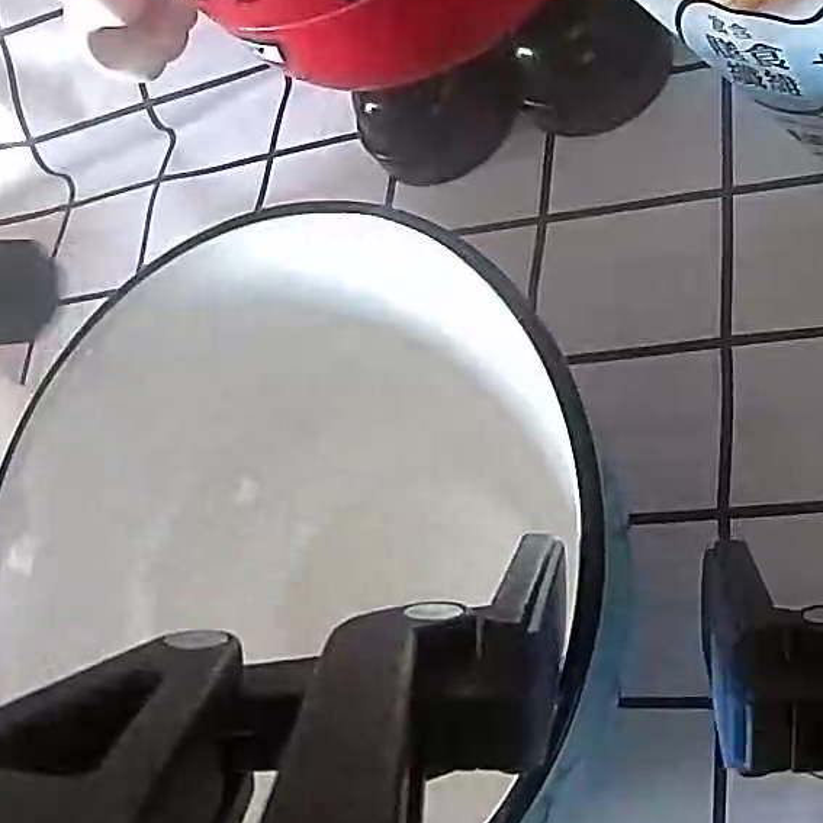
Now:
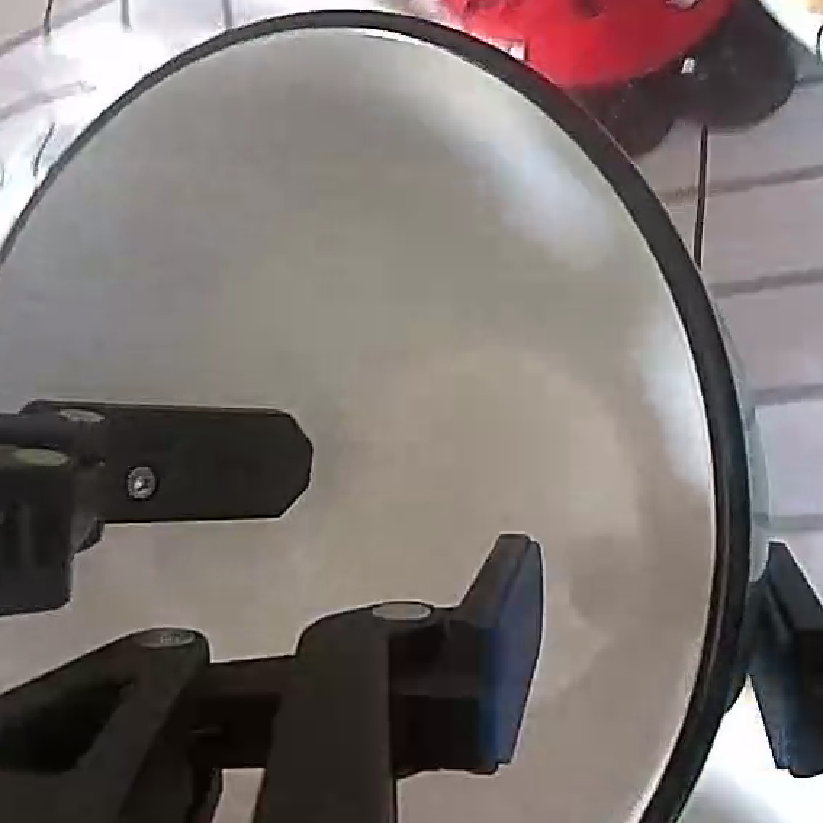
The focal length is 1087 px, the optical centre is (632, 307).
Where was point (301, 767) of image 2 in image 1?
on the gripper
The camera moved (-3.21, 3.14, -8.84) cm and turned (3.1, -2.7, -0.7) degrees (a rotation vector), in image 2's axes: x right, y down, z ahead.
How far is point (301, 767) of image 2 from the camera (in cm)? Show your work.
Match in image 1: it moves with the camera, so can't triangulate
Depth by eye ≈ 6.7 cm
